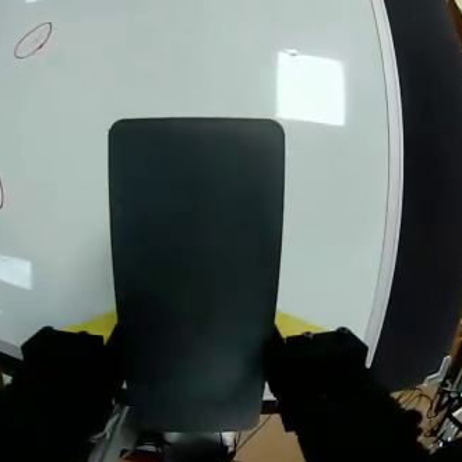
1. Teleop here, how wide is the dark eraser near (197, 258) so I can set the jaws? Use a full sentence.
Width-wise, the dark eraser near (197, 258) comes in at 4.9cm.
